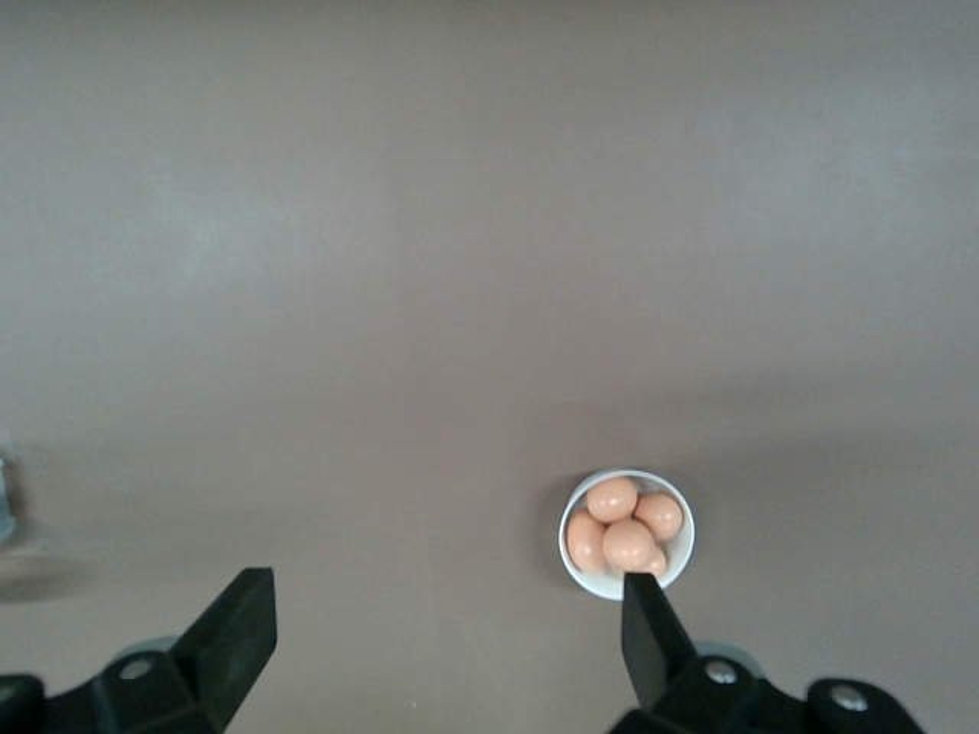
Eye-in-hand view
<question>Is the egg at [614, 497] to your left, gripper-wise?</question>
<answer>nope</answer>
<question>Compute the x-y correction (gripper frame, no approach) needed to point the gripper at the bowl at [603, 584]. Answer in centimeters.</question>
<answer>right by 11.2 cm and down by 17.2 cm</answer>
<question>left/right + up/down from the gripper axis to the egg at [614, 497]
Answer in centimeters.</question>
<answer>right by 11.7 cm and down by 8.9 cm</answer>
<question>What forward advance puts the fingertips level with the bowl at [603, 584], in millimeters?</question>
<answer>roughly 341 mm</answer>
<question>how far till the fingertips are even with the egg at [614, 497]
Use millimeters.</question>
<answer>roughly 333 mm</answer>
